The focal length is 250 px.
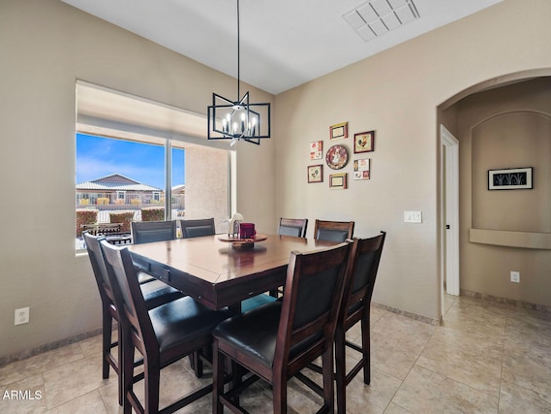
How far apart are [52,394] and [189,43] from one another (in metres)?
3.21

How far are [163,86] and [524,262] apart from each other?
456 centimetres

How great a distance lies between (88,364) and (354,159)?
126 inches

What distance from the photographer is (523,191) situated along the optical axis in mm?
2869

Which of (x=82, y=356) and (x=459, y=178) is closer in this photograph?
(x=82, y=356)

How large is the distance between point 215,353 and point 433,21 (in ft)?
10.8

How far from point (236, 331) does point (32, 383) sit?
164cm

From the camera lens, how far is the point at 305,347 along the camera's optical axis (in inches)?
45.5

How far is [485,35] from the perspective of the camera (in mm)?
2213

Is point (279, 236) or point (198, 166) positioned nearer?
point (279, 236)

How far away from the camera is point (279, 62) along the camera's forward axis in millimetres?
3152

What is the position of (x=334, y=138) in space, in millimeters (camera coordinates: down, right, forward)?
(-904, 780, 3303)

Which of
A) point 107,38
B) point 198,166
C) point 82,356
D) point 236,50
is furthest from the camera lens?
point 198,166

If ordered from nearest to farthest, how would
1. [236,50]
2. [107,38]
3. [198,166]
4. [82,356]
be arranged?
[82,356] → [107,38] → [236,50] → [198,166]

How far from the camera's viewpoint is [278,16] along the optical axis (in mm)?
2367

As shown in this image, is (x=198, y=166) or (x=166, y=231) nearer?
(x=166, y=231)

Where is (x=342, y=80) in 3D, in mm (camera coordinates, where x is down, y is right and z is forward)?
(-1627, 867, 3246)

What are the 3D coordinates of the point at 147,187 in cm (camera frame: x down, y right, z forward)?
(-24, -155, 312)

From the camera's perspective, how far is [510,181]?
2923 millimetres

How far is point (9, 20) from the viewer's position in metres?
2.00

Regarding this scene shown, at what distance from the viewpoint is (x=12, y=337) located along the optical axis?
78.9 inches

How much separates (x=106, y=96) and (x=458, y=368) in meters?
3.81

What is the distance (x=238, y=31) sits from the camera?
2493 mm
